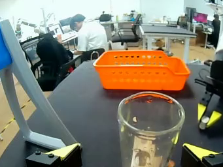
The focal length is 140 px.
- Work out whether point [35, 40] or point [83, 26] is the more distant one.
- Point [83, 26].
- Say whether point [142, 29] sits closer to the lens than point [209, 44] does. Answer yes or no.
- Yes.
- Which object, point [50, 117] or point [135, 47], has more distance to the camera?
- Point [135, 47].
- Is point [39, 133] in excess of 60 cm from the lens? Answer yes or no.
- No.
- distance from point [83, 26] to point [39, 133]?
- 151 cm.
- Give the 3D distance separating point [142, 29] and point [209, 44].
- 329 cm.
